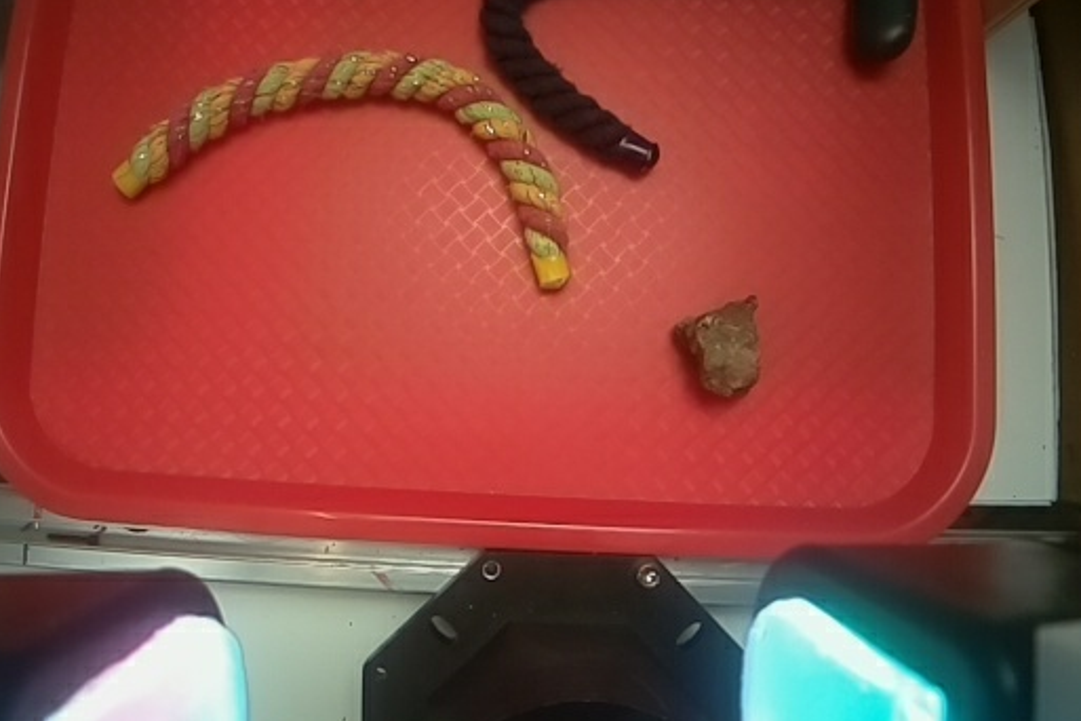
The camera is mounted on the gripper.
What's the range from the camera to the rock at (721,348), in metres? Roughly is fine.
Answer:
0.26
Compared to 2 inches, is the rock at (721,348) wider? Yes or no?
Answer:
No
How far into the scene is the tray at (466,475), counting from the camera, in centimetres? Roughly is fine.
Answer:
28
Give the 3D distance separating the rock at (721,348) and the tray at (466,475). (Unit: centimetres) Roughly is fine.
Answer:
11
